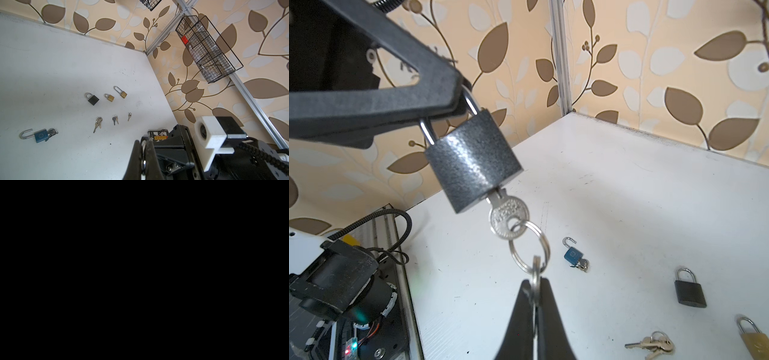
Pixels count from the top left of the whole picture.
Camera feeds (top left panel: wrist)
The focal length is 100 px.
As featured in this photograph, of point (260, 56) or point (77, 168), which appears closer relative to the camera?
point (77, 168)

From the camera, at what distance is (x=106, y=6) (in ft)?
1.632

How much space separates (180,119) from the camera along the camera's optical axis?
0.783 meters

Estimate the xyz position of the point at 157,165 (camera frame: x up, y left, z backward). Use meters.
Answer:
(-0.046, -0.009, -0.066)

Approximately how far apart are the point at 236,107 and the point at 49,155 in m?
0.825

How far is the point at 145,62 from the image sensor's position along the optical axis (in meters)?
0.825

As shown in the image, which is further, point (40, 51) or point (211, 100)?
point (211, 100)

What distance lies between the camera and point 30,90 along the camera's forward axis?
1.013 ft

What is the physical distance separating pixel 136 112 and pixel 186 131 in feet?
1.154

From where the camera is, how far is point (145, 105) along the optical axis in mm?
596

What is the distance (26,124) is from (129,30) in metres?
0.648

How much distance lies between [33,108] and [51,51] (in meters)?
0.225

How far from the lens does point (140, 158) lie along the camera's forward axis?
0.233ft

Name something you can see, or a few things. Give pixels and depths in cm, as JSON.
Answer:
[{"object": "black padlock", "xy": [93, 100], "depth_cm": 40.8}]

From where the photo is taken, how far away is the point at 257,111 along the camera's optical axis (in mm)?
485

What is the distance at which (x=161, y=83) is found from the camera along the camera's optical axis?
878 mm

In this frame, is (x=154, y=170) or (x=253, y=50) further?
(x=253, y=50)

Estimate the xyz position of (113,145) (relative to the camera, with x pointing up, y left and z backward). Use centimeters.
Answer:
(-20.0, 11.9, -38.8)
